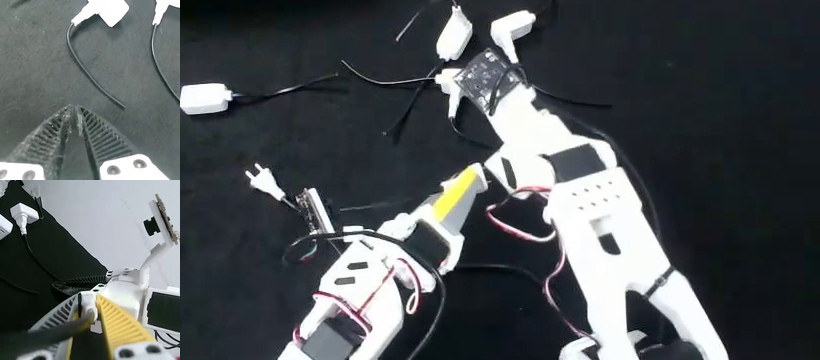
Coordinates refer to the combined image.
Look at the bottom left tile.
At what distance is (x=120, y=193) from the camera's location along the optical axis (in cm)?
73.9

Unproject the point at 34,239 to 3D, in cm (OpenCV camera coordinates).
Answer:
(-12.5, -6.9, 38.9)

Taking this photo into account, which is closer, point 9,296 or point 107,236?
point 9,296

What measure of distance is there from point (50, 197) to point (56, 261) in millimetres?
569

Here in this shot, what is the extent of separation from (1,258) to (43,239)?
161 millimetres

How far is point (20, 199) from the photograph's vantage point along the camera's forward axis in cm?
41.5

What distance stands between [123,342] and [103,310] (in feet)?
0.107

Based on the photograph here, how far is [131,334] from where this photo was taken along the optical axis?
0.091 meters

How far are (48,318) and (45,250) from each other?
1.065 ft

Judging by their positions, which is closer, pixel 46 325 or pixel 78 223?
pixel 46 325

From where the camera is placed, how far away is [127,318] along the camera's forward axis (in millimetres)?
105

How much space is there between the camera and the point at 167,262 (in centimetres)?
64.6

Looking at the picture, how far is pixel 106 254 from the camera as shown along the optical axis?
0.756m

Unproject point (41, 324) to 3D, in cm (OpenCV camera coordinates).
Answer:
(-2.8, 3.2, 10.0)

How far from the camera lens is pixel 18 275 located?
293mm

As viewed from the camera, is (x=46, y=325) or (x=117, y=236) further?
(x=117, y=236)

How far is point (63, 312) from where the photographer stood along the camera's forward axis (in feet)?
0.369
